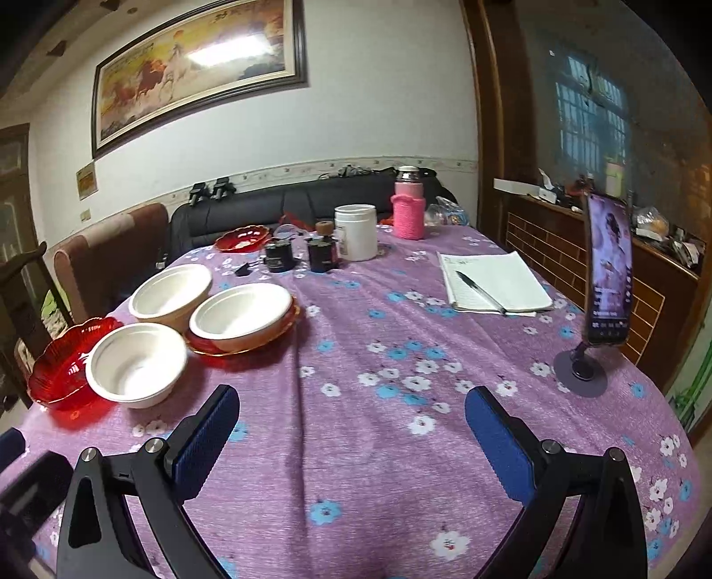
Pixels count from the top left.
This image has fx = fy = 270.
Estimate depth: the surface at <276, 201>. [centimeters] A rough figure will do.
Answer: The camera is 150 centimeters from the surface at <276, 201>.
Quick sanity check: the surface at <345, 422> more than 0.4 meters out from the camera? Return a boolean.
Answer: false
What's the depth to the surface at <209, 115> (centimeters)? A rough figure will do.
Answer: It's about 135 centimeters away.
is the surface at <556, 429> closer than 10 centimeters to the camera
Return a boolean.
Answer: false
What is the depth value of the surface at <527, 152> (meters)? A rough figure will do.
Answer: That's 1.15 meters.
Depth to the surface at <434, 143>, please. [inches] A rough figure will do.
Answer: 63 inches or so.
